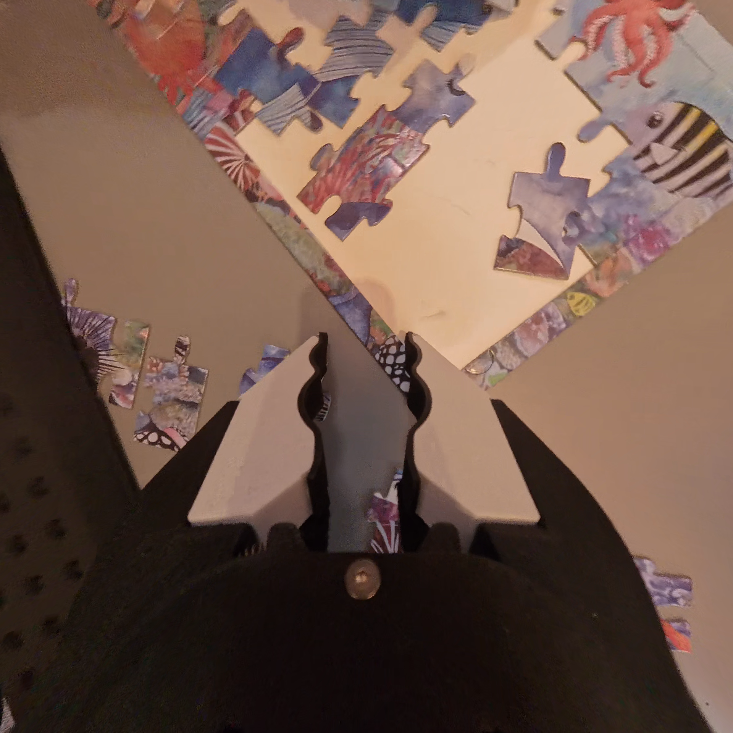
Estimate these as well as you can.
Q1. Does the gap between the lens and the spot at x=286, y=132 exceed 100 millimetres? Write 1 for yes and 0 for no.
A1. 1

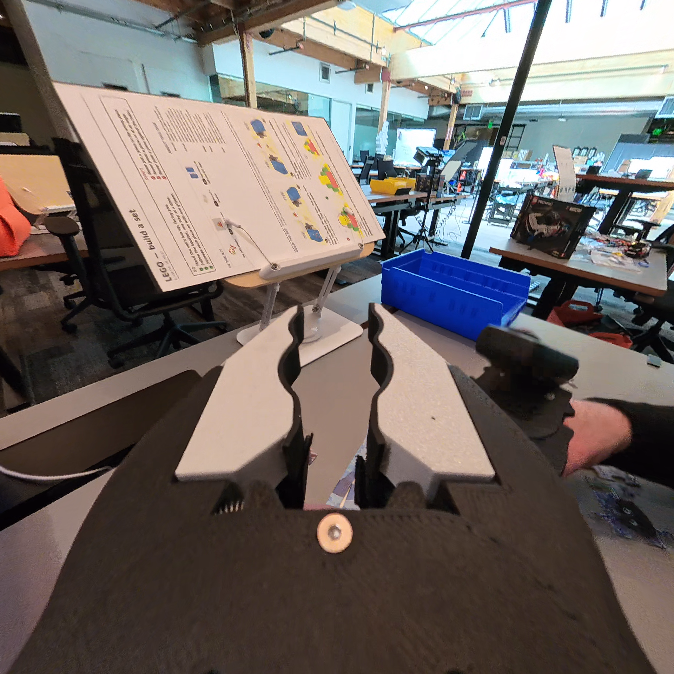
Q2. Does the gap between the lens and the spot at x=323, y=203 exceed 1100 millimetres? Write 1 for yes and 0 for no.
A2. 0

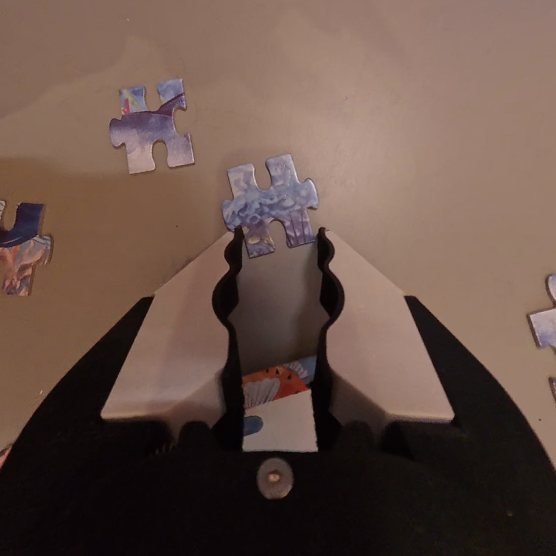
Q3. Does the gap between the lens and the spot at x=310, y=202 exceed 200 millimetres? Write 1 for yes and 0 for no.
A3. 0

